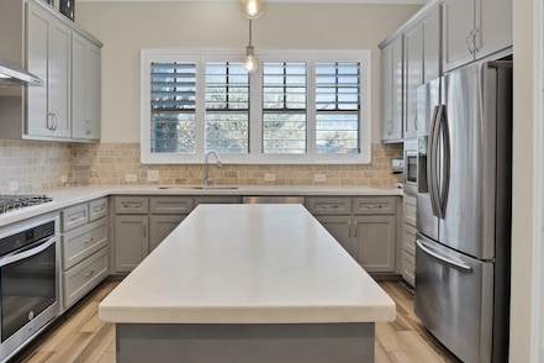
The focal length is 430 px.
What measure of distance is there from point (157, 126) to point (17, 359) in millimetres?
2608

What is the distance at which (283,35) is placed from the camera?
4.54 m

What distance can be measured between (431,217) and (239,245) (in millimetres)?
1695

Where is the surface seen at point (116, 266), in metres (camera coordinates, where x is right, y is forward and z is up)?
(-1.49, 4.04, -0.81)

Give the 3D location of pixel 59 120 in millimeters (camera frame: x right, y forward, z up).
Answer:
(-1806, 3507, 520)

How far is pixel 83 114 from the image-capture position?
157 inches

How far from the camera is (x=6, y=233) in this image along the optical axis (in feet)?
7.45

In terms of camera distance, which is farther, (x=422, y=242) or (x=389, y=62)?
(x=389, y=62)

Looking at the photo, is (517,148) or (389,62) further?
(389,62)

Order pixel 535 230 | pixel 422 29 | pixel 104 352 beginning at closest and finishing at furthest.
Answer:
1. pixel 535 230
2. pixel 104 352
3. pixel 422 29

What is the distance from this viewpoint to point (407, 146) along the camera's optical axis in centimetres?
371

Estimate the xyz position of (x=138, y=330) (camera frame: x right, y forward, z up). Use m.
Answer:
(-0.32, 1.01, -0.35)

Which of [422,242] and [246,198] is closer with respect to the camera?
[422,242]

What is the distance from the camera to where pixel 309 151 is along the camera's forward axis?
4.62 m

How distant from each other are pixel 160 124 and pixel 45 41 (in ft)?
4.96

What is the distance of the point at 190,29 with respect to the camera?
177 inches

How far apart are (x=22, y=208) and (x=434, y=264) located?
102 inches

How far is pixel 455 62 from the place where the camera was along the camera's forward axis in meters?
3.12

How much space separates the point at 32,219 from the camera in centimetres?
261

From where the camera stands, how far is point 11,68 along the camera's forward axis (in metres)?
2.48

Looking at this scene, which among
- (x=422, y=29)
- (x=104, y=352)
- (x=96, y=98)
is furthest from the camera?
(x=96, y=98)

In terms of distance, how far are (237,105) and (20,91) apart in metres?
2.16

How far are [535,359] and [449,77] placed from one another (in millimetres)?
1546
